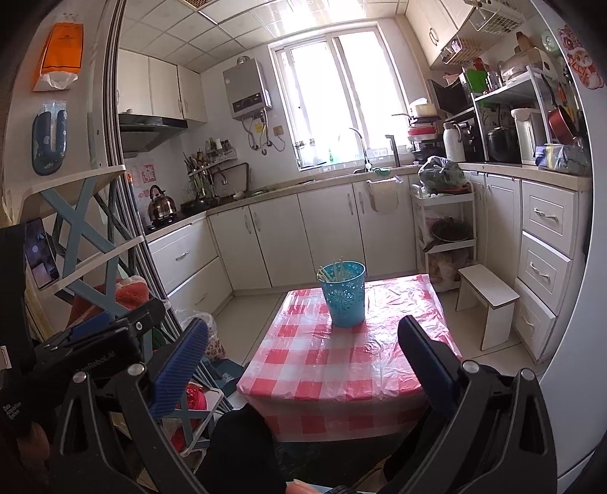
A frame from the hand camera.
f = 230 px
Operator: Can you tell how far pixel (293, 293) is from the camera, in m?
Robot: 0.893 meters.
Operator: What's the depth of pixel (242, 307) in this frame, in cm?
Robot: 175.9 centimeters.
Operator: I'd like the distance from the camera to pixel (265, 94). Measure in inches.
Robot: 65.0 inches.
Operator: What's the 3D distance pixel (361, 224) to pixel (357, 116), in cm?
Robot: 104.9 centimeters.
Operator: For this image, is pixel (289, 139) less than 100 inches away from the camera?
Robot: Yes.
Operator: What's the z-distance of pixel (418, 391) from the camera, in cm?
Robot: 36.7 centimeters.
